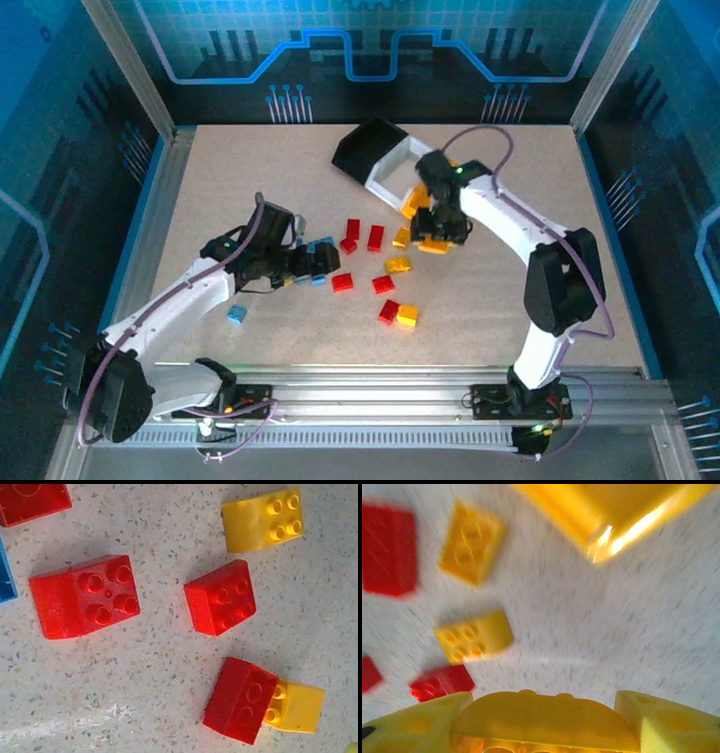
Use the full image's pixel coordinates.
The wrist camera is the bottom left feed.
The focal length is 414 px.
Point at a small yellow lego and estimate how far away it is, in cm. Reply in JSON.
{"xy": [298, 708], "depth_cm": 27.3}
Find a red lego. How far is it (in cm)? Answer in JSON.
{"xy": [245, 696], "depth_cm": 25.9}
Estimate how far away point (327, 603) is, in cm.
32.7
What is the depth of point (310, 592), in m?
0.315
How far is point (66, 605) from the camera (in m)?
0.195
